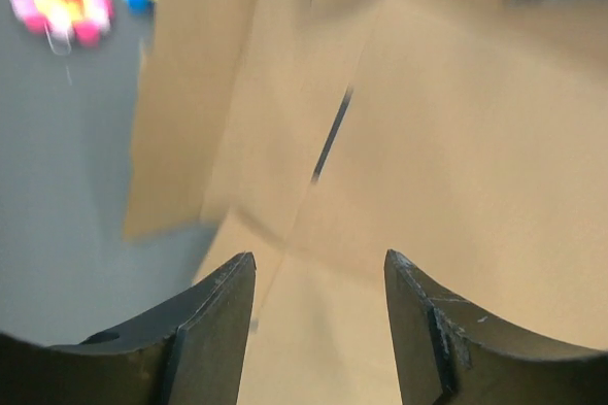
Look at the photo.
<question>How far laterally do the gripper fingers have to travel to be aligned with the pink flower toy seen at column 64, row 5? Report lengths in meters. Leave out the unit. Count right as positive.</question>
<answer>-0.197</answer>
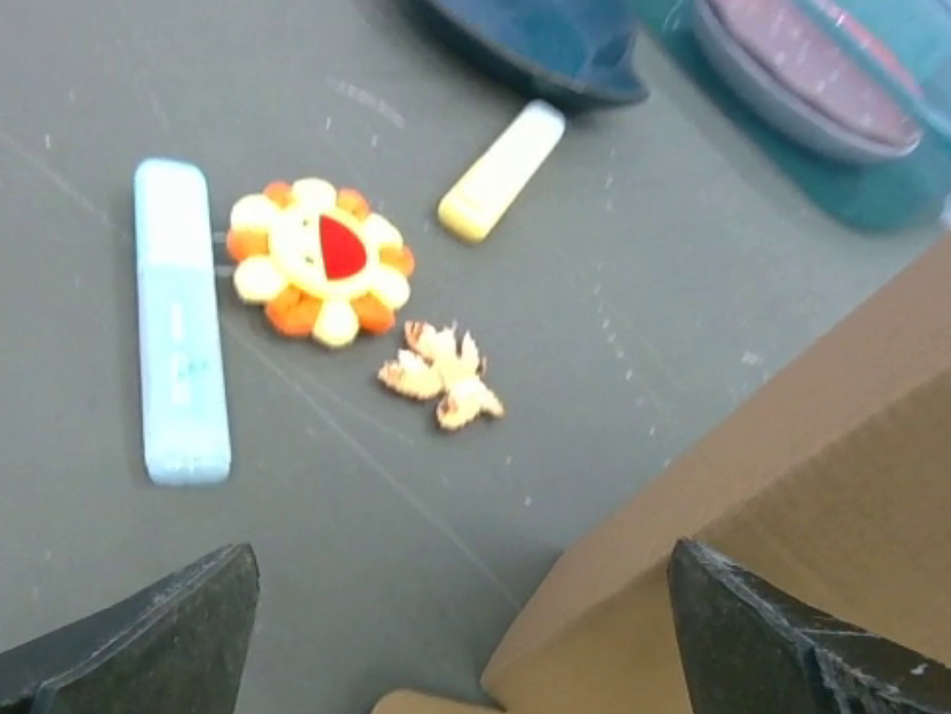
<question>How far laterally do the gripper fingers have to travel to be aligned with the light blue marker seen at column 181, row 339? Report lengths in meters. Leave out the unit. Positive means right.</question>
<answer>-0.084</answer>
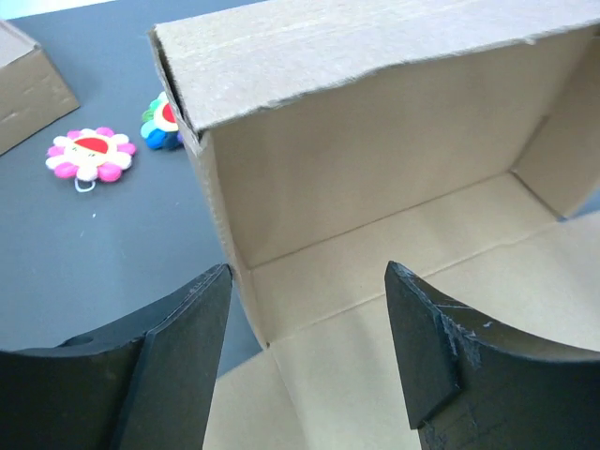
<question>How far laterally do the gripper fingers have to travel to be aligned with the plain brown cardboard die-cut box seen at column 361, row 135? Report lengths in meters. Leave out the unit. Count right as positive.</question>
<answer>0.029</answer>
